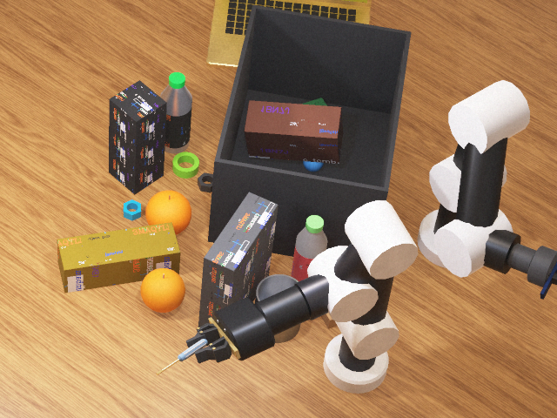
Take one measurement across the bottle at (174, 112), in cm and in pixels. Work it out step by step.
Real size ≈ 4.6 cm
Opposite edges: (166, 112), (191, 112)
Size in pixels = 191 - 166 = 25 px
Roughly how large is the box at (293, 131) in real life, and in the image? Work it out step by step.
Real size ≈ 17.8 cm
Opposite edges: (244, 128), (342, 135)
Size in pixels = √((342 - 244)² + (135 - 128)²) = 98 px
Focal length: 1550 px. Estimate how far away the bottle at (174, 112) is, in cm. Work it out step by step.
Depth = focal length · real size / size in pixels = 1550 · 4.6 / 25 = 285.2 cm
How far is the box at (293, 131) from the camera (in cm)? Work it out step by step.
Depth = focal length · real size / size in pixels = 1550 · 17.8 / 98 = 281.5 cm
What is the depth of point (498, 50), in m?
3.200
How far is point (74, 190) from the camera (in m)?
2.864
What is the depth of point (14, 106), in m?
2.985
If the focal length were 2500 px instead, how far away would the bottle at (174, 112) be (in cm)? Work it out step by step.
Depth = focal length · real size / size in pixels = 2500 · 4.6 / 25 = 460.0 cm
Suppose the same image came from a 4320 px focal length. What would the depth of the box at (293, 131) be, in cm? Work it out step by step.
Depth = focal length · real size / size in pixels = 4320 · 17.8 / 98 = 784.7 cm
